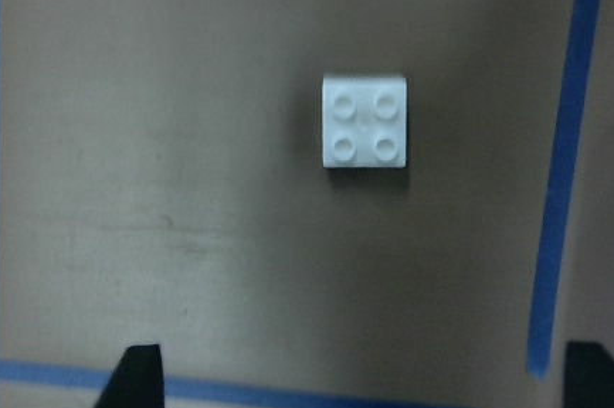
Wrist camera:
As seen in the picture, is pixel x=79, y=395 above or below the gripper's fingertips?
Below.
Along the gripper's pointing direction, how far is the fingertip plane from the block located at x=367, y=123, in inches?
4.0 in.
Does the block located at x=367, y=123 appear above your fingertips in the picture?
Yes.
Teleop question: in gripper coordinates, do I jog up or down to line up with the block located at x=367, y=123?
Up.
